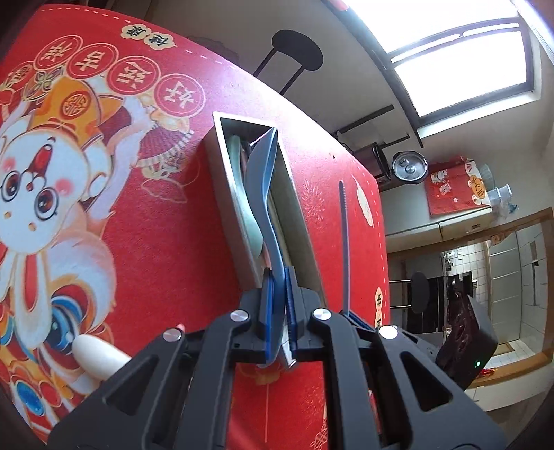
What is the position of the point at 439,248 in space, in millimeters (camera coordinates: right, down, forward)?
(1726, 281, 1779)

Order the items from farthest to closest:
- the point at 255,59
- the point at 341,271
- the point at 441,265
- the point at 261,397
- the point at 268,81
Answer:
the point at 441,265
the point at 268,81
the point at 255,59
the point at 341,271
the point at 261,397

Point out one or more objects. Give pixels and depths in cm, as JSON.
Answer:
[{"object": "pressure cooker", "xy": [409, 169], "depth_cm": 128.3}]

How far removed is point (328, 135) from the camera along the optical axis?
46.7 cm

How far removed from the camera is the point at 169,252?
0.179 metres

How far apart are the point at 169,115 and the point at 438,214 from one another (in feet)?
6.000

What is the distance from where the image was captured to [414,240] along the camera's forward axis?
1.642 m

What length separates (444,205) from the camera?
1326mm

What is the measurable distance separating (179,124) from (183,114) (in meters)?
0.018

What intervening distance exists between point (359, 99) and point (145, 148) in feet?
4.262

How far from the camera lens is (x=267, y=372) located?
0.696 feet

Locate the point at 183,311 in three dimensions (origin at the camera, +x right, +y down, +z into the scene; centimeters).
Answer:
(-8.7, 8.3, 17.3)

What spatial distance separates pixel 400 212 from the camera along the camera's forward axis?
1643mm

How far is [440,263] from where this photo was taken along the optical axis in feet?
8.669

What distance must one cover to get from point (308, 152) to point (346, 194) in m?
0.138

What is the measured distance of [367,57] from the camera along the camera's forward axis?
2.585 ft

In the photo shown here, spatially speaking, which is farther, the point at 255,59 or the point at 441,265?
the point at 441,265

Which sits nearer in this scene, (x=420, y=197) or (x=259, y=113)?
(x=259, y=113)
